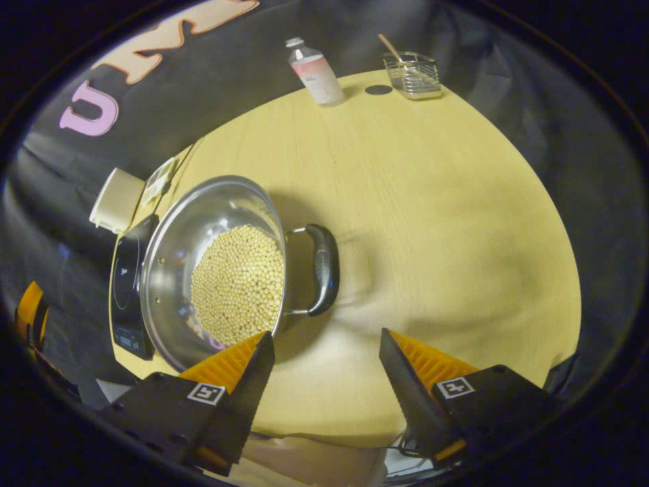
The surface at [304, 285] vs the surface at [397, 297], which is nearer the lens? The surface at [397, 297], it seems.
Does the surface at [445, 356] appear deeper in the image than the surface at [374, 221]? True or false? false
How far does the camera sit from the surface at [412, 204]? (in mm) Roughly 232 millimetres from the viewpoint.
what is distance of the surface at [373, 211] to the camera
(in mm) Close to 246 millimetres.
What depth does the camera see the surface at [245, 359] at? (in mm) The surface at [245, 359] sits about 100 millimetres away.
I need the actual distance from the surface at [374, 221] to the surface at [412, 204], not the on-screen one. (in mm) Around 50 millimetres, point to point.
